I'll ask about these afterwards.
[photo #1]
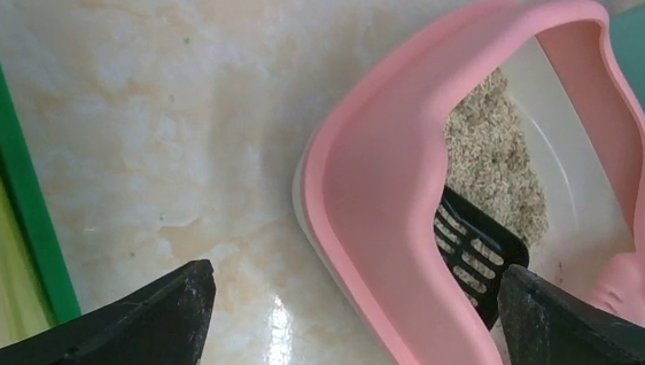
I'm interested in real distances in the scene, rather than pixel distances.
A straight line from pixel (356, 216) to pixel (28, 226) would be 7 inches long.
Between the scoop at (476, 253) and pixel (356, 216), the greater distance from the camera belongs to the scoop at (476, 253).
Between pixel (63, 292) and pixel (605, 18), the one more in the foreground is pixel (63, 292).
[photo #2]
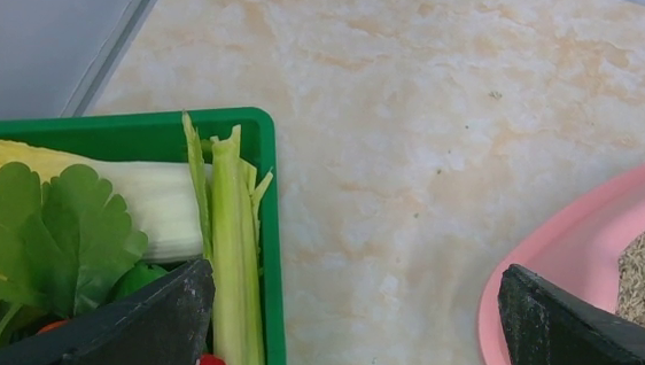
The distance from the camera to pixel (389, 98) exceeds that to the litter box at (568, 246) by 7 inches.
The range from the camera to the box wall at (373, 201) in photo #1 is 11 inches.
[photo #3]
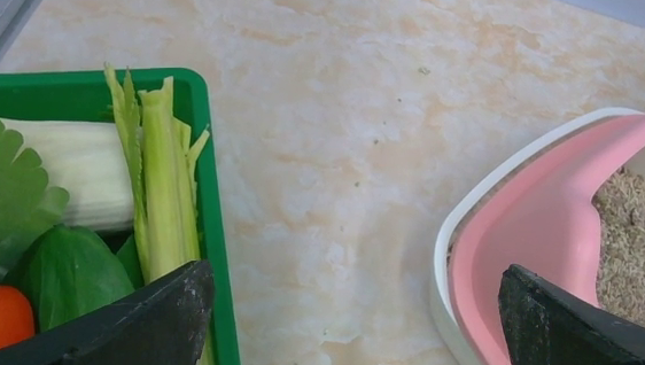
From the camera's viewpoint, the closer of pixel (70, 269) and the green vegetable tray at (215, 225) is pixel (70, 269).
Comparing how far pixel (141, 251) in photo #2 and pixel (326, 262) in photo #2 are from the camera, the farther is pixel (326, 262) in photo #2.
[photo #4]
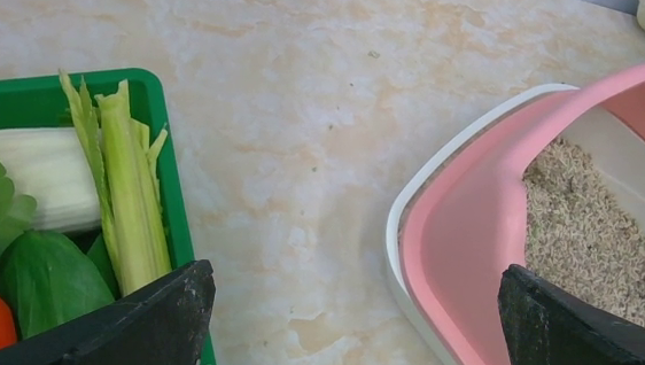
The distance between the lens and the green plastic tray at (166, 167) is 14 inches.
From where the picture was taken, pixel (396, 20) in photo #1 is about 18 inches away.
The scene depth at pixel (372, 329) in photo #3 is 14 inches.
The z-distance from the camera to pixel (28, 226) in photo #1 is 10 inches.
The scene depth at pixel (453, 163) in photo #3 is 17 inches.
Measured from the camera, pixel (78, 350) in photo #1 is 3 inches away.
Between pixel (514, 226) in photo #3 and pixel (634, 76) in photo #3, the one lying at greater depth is pixel (634, 76) in photo #3.
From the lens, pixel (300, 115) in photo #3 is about 17 inches away.
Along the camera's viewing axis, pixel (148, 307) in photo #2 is 4 inches out.
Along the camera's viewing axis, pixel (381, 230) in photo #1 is 11 inches out.
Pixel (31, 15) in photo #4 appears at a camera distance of 18 inches.
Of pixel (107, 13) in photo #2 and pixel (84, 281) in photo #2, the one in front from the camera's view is pixel (84, 281) in photo #2.
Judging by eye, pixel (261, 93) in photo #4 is 18 inches from the camera.
